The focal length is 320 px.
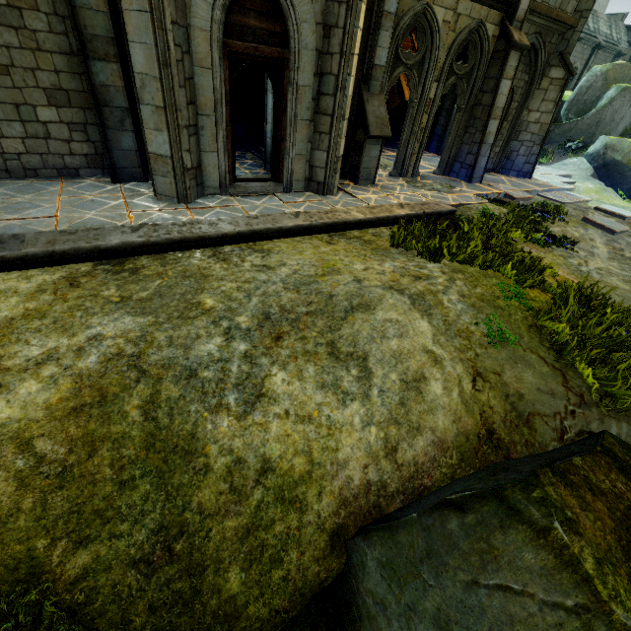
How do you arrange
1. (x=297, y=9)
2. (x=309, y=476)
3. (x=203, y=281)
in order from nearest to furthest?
(x=309, y=476) → (x=203, y=281) → (x=297, y=9)

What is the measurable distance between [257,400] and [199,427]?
63cm

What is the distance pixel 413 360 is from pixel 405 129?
30.5 feet

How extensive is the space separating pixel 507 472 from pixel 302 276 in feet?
11.2

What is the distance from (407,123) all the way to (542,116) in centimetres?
649

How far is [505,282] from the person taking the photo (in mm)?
5070

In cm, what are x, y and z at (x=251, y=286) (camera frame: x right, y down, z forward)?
(-92, -42, 456)

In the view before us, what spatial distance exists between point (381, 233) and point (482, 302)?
10.5 ft

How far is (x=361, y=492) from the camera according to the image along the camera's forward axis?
10.6 ft

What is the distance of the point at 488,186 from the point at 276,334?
11.1 meters

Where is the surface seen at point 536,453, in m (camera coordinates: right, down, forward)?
(2.38, 1.48, 3.39)

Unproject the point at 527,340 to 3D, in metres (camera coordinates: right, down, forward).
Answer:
(2.80, 0.33, 4.16)

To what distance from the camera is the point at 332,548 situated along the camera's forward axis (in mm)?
3168

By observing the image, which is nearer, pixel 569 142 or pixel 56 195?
pixel 56 195

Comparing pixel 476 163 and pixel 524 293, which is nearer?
pixel 524 293

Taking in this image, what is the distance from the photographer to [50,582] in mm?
2449

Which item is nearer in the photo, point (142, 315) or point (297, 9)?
point (142, 315)

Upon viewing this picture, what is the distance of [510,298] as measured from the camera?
4566 mm

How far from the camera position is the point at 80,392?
3.15 meters

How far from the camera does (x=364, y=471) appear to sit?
10.7 ft

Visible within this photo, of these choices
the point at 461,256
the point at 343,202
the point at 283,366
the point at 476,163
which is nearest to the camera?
the point at 283,366

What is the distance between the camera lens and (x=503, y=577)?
2068 mm

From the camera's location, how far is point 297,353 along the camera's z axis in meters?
3.74
